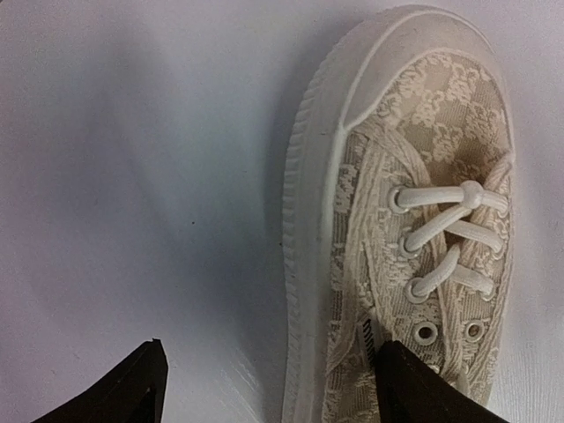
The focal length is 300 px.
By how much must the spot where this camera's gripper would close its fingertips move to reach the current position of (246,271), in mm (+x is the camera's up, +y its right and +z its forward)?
(22, -13, 39)

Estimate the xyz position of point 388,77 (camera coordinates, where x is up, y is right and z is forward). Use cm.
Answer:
(4.1, 3.7, 8.6)

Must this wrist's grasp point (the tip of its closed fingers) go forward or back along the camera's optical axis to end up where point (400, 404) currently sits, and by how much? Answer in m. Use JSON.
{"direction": "back", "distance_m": 0.023}

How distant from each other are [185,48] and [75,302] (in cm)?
13.9

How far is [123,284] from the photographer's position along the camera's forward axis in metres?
0.13

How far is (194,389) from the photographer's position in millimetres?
131

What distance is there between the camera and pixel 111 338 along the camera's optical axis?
4.99 inches

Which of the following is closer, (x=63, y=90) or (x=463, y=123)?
(x=463, y=123)

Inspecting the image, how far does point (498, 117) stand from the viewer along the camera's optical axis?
92mm

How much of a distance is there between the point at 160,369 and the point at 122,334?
0.176 ft

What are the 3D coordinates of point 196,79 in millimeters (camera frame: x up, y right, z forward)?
(59, -36, 129)

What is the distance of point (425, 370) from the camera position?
69 millimetres

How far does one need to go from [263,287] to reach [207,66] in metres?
0.11

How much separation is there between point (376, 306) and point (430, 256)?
23 millimetres

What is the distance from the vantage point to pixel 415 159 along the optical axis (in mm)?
86

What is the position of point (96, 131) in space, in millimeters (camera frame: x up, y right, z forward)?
(36, -86, 125)

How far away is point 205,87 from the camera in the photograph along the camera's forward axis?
129mm

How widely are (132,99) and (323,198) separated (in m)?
0.10

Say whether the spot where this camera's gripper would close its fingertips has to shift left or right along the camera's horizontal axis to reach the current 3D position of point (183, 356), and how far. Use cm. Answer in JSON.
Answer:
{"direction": "left", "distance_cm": 4.5}

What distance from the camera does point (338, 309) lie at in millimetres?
86

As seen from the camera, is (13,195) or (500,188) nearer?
(500,188)

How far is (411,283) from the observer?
85 millimetres

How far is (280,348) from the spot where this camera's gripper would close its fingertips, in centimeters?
4.5

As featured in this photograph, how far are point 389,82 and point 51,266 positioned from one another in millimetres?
171

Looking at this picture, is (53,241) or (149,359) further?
(53,241)
